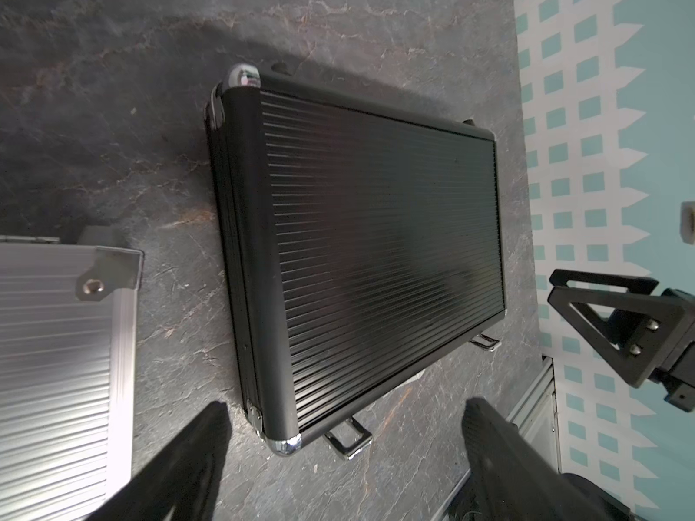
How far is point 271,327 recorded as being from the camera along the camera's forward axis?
158 millimetres

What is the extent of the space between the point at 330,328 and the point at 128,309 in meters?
0.103

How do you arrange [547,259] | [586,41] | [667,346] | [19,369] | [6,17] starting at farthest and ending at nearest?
[547,259]
[586,41]
[667,346]
[6,17]
[19,369]

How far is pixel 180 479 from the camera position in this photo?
71mm

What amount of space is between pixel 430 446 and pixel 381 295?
248 mm

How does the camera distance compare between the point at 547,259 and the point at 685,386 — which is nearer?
the point at 685,386

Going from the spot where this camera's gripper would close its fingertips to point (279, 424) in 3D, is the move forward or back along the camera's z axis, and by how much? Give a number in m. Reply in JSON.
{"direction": "forward", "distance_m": 0.066}

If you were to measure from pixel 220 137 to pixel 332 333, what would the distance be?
12.6 cm

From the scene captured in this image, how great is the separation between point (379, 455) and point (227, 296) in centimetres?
22.3

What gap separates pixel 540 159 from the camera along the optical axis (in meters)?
0.579

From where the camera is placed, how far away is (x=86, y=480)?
0.112 m

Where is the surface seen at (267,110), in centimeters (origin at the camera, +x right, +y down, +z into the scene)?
(-4.3, -7.6, 15.5)

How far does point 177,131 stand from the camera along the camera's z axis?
18.3cm

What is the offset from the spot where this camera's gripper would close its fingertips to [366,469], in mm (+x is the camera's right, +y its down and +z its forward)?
(19, 144, 194)

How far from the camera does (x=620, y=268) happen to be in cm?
52.1

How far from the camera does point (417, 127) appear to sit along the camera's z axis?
0.236 metres

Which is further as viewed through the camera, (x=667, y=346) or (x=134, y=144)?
(x=667, y=346)

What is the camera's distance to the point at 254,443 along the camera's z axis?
0.717 feet

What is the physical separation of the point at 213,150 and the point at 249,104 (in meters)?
0.045

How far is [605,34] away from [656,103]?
0.445 ft

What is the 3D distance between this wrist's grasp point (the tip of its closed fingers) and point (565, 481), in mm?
57

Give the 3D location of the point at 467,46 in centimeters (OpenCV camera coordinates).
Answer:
(17.3, -29.1, 41.5)

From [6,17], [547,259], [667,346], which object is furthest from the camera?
[547,259]

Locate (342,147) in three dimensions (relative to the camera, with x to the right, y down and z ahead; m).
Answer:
(-0.004, -0.069, 0.187)

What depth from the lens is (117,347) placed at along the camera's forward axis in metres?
0.117

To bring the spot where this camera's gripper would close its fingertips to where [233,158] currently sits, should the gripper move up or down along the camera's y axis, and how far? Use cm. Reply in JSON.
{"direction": "up", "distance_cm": 9.9}

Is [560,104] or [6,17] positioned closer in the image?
[6,17]
